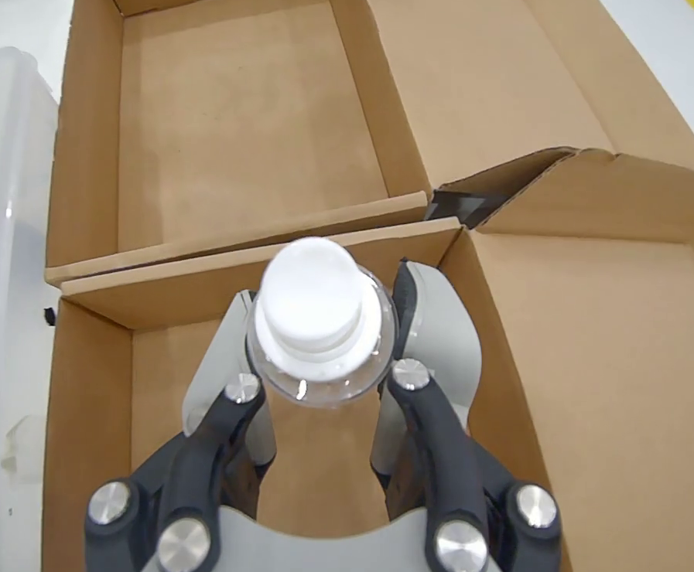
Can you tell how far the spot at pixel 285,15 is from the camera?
34.5 cm
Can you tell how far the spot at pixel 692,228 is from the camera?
24.6 cm
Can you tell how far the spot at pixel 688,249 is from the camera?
26.0 cm
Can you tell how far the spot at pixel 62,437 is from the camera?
16.7 cm
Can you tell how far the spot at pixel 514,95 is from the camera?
27.4 cm
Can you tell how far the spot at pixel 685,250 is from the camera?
25.7 cm
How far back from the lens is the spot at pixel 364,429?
22.2 cm
